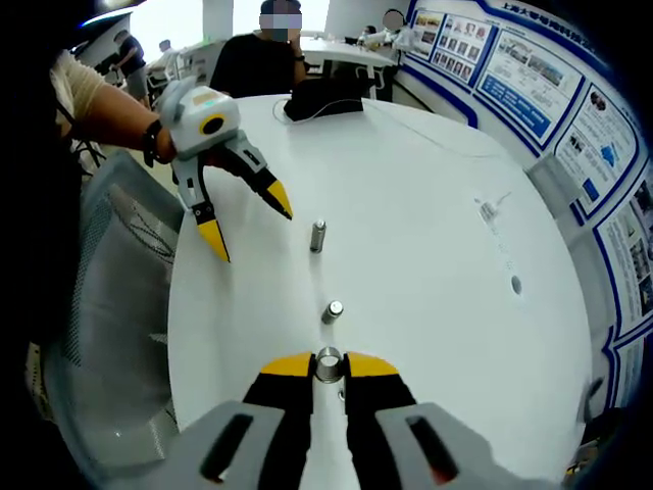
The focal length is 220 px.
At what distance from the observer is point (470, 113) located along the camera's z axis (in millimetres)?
1730

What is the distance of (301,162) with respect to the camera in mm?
374

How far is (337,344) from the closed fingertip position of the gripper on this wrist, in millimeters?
117

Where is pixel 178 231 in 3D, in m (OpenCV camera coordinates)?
(-0.259, -0.036, 0.300)

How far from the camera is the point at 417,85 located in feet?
7.999

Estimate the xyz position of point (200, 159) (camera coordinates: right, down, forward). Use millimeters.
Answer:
(-146, -104, 194)

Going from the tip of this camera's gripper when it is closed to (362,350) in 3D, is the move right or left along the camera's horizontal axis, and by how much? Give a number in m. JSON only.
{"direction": "right", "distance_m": 0.035}

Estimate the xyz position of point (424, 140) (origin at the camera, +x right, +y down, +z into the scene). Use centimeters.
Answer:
(26.5, -31.2, 49.9)

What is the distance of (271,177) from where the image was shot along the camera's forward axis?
0.236m

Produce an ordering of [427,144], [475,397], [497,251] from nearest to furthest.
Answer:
[475,397]
[497,251]
[427,144]

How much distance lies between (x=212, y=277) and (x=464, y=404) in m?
0.394

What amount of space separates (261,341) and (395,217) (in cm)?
26.9

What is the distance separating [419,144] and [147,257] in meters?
0.656

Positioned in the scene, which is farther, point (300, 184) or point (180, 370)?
point (300, 184)

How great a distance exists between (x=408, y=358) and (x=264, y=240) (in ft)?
0.808

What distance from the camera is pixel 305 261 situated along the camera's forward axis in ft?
0.917

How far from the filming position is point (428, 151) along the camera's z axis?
46.9 cm

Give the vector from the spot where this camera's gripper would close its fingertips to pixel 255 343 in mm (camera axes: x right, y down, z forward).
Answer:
(-89, 43, 95)

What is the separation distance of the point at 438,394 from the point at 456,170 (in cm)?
49.6

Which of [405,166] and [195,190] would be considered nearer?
[195,190]

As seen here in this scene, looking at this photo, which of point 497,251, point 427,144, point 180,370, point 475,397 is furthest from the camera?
point 427,144

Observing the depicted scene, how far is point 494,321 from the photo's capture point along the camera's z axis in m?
0.270

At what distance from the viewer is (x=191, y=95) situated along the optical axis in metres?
0.132

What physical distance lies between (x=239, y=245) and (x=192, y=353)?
158 mm

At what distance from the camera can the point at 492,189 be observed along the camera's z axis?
17.81 inches

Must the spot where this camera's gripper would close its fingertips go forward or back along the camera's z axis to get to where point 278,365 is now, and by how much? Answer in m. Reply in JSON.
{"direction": "back", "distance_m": 0.041}

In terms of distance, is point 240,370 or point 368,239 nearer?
point 240,370
